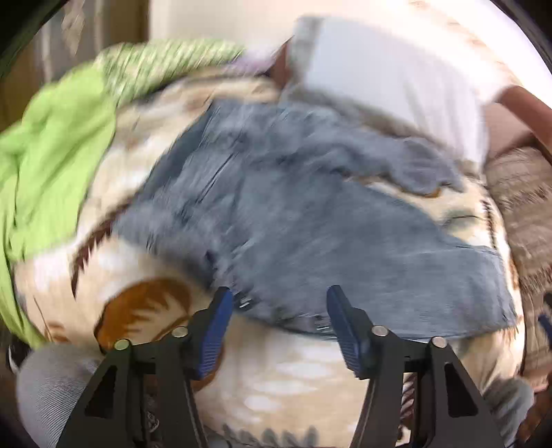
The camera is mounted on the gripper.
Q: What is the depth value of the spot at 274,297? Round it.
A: That's 7 inches.
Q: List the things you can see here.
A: A dark blue-grey garment, a patterned sheet, a bright green cloth, a light grey pillow, other patterned and grey fabrics, and two black gripper fingers.
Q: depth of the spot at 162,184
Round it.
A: I'd estimate 10 inches.
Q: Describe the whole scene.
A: A dark blue-grey garment lies spread across a cream sheet with brown and dark patterns. A bright green cloth is on the left, a light grey pillow is at the top, and patterned fabric is along the right side. Two black gripper fingers come up from the bottom edge, with some grey fabric in the lower left corner.
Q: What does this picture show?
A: A dark blue-grey piece of clothing is spread out on a patterned sheet, with black gripper fingers reaching in from the bottom.
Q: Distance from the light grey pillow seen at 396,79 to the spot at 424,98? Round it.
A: roughly 3 inches
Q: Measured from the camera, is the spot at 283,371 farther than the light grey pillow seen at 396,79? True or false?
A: false
